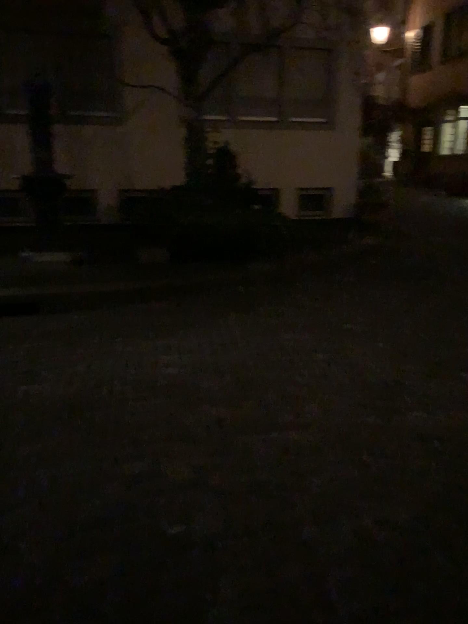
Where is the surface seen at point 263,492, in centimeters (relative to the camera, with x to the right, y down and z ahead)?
(13, 78, 215)

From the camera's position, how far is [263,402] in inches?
116

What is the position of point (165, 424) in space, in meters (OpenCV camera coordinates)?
(-0.35, 0.62, 2.69)

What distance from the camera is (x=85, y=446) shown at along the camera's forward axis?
97.4 inches

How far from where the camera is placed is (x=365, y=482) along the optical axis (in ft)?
7.29

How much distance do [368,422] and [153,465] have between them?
3.78 ft

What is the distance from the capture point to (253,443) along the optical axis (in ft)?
8.27

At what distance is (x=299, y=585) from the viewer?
1688 mm

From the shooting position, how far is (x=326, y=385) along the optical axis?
3.18 m

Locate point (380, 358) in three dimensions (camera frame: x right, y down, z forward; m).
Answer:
(1.02, 0.37, 3.59)

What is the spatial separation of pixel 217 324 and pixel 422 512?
2.54 metres

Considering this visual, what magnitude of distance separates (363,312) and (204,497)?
2929 millimetres

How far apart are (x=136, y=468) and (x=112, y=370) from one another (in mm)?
1162

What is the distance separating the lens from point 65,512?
2.01 meters

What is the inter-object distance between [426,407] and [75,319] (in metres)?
2.93

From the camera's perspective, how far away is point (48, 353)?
12.0 feet

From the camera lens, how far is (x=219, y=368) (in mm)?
3428
